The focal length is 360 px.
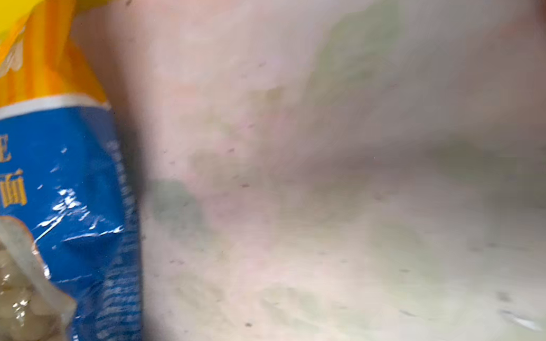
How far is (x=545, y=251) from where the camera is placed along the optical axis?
0.15 metres

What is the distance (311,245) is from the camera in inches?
6.93

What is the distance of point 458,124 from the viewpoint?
0.16 m

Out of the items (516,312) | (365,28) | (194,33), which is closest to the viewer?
(516,312)

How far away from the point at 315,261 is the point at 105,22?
0.18m

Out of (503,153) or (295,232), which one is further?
(295,232)

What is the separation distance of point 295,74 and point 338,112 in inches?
1.07

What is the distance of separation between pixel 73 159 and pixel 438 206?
163mm

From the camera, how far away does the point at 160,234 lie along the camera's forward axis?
0.21 m

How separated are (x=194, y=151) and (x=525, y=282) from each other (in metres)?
0.16

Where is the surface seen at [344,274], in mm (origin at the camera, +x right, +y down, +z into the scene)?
(32, 47, 171)

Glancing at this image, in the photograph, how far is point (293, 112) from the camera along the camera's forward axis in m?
0.18

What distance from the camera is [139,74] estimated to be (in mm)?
212

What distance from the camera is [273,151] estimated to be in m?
0.18

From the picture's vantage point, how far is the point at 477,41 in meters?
0.16

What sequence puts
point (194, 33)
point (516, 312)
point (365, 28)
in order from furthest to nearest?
point (194, 33) → point (365, 28) → point (516, 312)

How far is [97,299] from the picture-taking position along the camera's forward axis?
6.55 inches

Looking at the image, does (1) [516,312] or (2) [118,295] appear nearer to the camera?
(1) [516,312]

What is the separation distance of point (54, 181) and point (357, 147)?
142mm

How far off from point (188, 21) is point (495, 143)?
0.15m

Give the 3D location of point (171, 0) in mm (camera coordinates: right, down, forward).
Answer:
(-58, -88, 205)

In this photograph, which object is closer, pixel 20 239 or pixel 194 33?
pixel 20 239

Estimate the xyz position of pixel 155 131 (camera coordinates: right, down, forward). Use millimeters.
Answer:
(-70, -21, 208)
